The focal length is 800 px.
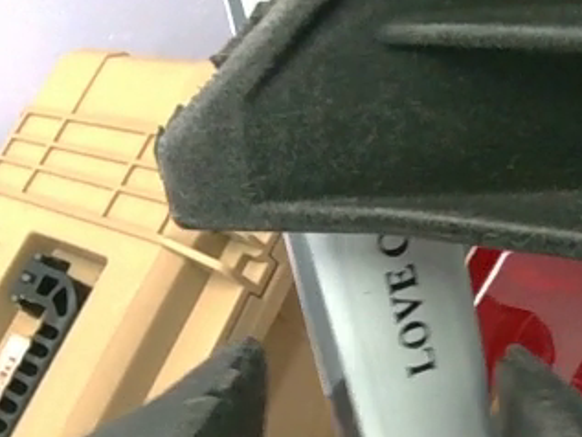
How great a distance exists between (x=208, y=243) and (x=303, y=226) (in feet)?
0.985

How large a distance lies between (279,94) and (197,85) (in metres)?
0.357

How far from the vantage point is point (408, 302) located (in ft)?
0.349

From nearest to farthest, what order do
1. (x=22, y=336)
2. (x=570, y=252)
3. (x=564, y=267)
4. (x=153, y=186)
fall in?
(x=570, y=252)
(x=153, y=186)
(x=22, y=336)
(x=564, y=267)

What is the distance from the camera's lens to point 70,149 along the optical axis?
0.477 meters

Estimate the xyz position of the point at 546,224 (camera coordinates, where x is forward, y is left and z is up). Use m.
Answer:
(0.086, -0.028, -0.001)

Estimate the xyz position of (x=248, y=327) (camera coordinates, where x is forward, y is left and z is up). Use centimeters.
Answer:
(39.9, 2.0, -5.5)

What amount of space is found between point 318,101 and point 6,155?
468 millimetres

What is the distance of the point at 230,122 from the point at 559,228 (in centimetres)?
3.9

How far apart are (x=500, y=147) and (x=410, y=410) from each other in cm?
4.2

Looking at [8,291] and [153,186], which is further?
[8,291]

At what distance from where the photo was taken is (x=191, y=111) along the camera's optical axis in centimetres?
9.5

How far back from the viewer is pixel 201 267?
0.395 m

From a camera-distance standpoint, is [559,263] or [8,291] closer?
[8,291]

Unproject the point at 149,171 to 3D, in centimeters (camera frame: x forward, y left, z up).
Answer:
(42.3, 7.1, 2.3)

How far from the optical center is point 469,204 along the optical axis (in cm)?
9.0

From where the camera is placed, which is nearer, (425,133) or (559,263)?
(425,133)

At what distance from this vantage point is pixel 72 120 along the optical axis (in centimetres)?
49.2

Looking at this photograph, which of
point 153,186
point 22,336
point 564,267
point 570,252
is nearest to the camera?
point 570,252

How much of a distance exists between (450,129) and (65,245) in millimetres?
381

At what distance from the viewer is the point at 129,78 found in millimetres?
484

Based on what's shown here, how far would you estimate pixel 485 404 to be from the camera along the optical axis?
11.4 centimetres

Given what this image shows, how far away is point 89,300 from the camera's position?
1.313 ft
